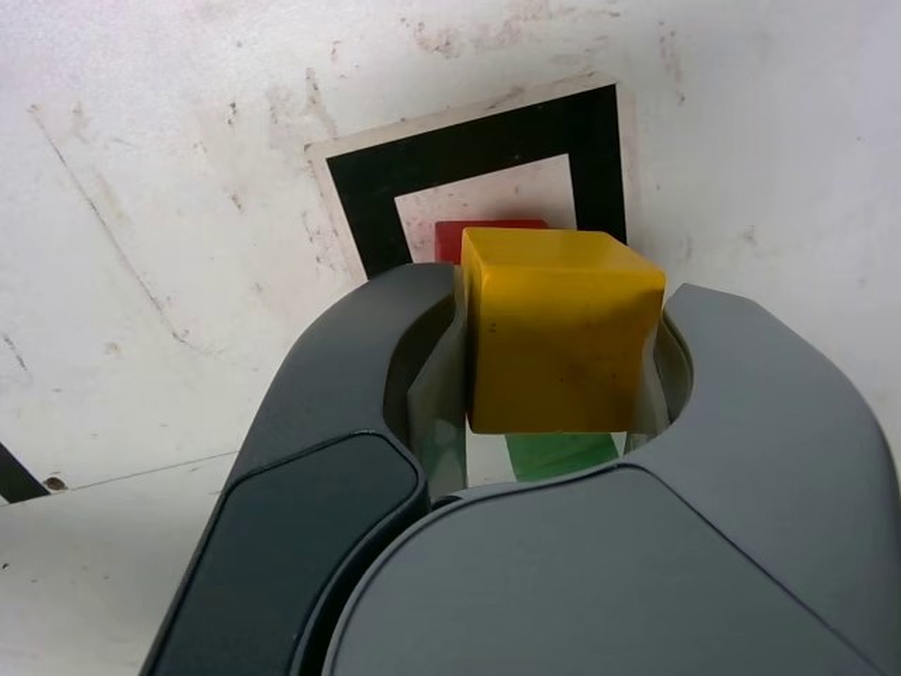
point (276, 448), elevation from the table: 13 cm.
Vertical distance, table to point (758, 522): 15 cm.
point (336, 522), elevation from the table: 14 cm.
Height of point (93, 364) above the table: 0 cm.
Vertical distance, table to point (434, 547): 15 cm.
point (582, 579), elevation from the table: 15 cm.
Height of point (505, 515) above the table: 15 cm.
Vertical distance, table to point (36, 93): 0 cm.
